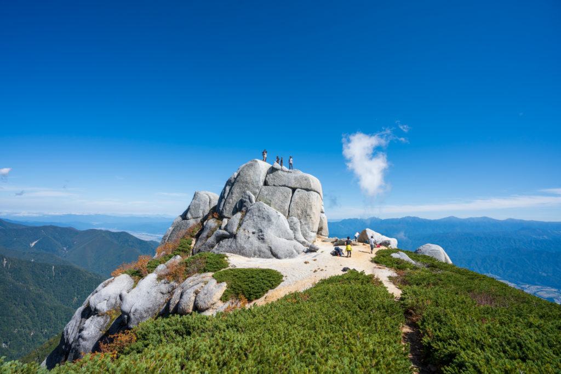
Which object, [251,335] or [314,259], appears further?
[314,259]

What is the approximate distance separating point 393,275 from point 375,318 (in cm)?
1070

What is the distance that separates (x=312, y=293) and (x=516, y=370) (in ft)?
30.8

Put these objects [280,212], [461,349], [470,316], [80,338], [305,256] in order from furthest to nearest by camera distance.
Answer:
[280,212]
[305,256]
[80,338]
[470,316]
[461,349]

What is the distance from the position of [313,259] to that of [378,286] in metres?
10.6

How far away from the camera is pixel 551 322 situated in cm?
920

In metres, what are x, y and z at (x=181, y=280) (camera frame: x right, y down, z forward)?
(-9.14, 8.66, 21.28)

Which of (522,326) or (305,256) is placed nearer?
(522,326)

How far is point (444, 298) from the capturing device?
12750mm

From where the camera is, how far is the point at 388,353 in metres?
7.86

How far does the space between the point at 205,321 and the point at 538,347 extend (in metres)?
12.5

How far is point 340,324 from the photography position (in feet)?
33.3

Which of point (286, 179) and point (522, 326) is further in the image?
point (286, 179)

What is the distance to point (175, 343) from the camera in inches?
369

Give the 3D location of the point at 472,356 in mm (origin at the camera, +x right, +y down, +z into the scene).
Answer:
(6120, 5395, 7340)

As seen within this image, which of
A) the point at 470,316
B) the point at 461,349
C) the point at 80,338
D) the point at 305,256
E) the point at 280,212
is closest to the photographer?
the point at 461,349

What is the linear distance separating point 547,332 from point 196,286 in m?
19.2

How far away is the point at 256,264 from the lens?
80.6 feet

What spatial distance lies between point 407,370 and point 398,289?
34.1 ft

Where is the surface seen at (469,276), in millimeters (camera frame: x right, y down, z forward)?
(15822, 7510, 19250)

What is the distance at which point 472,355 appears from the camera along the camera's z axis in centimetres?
733

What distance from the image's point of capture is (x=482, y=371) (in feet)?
21.8

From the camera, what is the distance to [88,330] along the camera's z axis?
1997 centimetres
